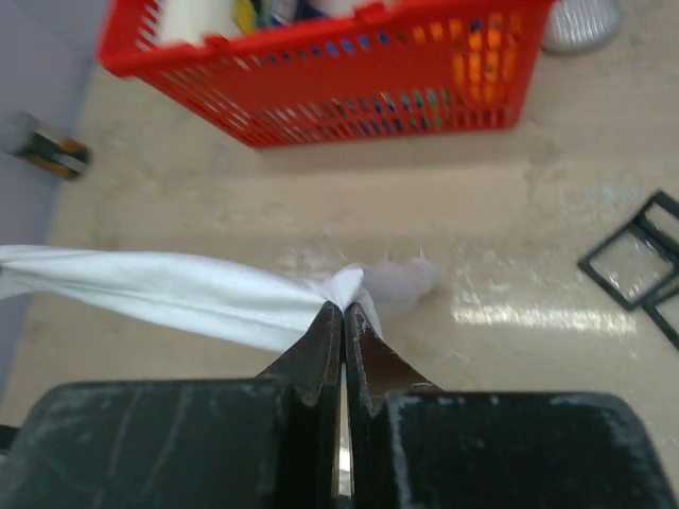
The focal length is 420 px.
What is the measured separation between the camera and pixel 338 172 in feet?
1.876

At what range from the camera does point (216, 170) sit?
64.9 centimetres

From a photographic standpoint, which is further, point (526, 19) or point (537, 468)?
point (526, 19)

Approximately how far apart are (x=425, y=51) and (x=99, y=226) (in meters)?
0.612

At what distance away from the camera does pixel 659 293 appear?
1.332ft

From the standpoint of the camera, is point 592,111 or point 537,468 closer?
point 537,468

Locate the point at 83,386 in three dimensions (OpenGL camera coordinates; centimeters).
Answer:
(-2.2, -1.0, -3.4)

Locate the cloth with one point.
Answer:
(180,292)

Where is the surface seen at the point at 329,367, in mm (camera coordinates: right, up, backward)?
(-4, -22, -87)

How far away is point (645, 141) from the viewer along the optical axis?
450mm

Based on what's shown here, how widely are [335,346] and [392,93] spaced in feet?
1.311

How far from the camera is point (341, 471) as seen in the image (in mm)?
102

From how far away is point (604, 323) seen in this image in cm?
41.9

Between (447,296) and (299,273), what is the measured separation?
193 mm

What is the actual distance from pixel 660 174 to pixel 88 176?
863 millimetres

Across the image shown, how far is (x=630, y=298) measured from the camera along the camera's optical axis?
415 millimetres

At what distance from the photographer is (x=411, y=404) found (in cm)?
3.3

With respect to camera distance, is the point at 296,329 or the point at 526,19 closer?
the point at 296,329
